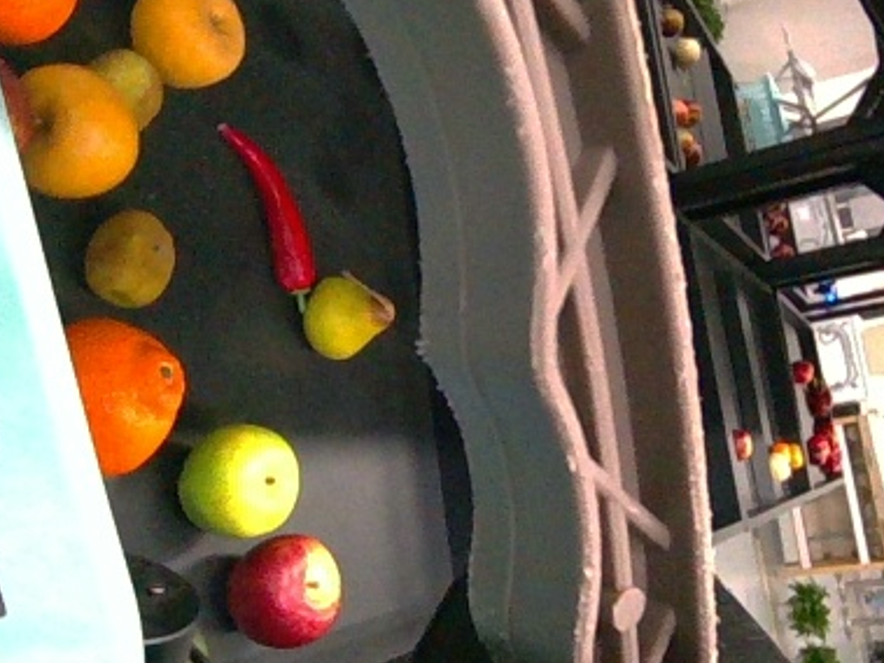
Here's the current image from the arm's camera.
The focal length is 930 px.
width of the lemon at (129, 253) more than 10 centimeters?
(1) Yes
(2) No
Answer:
2
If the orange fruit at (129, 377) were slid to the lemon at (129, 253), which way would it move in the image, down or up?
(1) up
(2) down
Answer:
1
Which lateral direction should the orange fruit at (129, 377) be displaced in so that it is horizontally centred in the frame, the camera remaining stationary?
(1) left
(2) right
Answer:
2
